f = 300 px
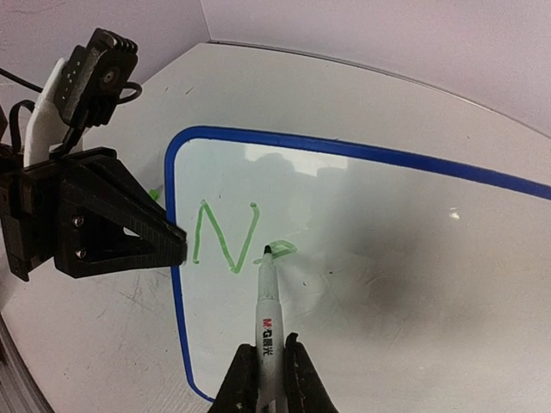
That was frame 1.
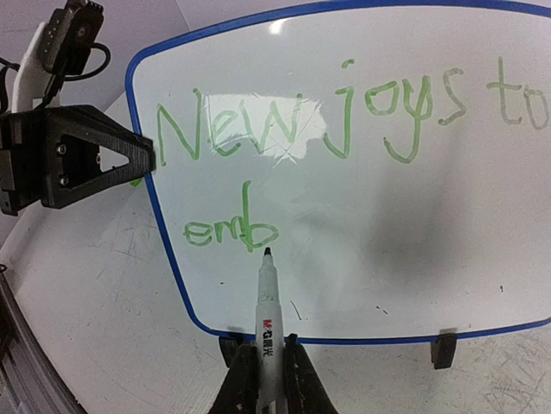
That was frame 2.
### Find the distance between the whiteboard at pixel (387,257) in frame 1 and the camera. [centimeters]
12.3

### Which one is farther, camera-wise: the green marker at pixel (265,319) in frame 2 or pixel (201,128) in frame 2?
pixel (201,128) in frame 2

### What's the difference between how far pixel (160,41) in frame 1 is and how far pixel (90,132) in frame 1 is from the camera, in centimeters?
8.0

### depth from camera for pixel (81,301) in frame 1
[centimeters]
30.2

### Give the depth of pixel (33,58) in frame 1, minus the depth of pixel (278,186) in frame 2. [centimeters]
20.6

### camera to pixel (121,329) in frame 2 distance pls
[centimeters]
27.5

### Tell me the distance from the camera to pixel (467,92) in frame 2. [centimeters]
11.8

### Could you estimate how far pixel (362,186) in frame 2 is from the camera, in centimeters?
15.0

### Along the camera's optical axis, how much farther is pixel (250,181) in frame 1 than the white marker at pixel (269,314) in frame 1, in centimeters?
3.1

